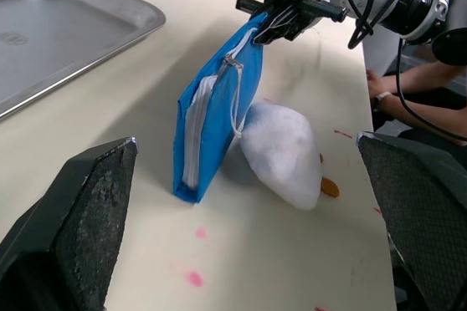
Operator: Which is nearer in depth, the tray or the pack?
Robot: the pack
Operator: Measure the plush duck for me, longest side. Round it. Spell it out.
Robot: nine centimetres
